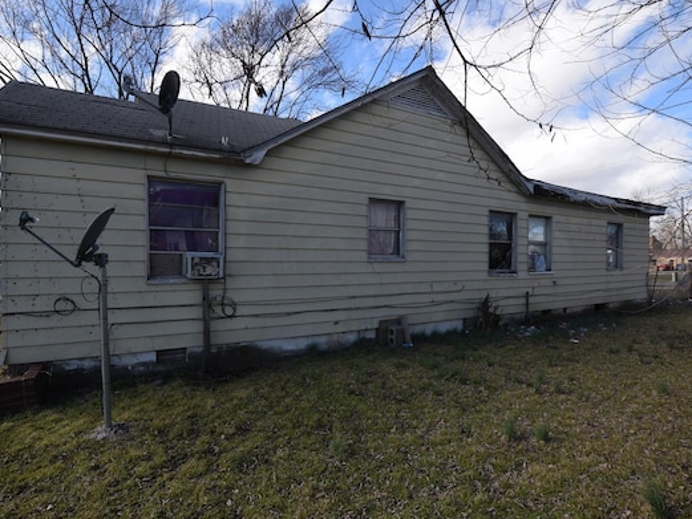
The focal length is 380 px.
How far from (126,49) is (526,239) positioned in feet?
52.7

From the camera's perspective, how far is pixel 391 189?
7.00 m

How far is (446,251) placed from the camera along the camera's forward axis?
25.3 ft

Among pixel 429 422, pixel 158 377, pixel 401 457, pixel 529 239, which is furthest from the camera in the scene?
pixel 529 239

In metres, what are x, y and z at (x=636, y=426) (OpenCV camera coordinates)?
(2.68, 1.56, 3.73)

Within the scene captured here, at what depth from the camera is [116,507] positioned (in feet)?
7.83

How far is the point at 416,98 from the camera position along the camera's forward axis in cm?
751

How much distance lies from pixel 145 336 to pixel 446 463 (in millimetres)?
3818

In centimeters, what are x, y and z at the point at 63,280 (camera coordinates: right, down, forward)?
(-333, 25, 423)

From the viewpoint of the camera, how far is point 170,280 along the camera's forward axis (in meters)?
4.86

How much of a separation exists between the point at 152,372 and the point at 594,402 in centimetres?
522

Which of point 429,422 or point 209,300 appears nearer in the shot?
point 429,422

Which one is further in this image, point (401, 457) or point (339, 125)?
point (339, 125)

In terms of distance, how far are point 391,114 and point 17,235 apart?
19.5 ft

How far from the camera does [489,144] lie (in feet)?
27.1

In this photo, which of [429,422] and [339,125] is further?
[339,125]

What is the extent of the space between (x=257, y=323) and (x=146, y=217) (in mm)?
2107

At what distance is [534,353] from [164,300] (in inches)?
229

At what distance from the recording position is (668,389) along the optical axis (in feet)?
15.5

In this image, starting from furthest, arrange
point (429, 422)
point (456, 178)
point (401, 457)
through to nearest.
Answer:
1. point (456, 178)
2. point (429, 422)
3. point (401, 457)

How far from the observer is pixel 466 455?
314 centimetres

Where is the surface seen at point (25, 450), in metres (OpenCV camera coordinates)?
(-2.74, 1.63, 3.03)

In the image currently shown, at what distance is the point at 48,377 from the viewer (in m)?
4.07
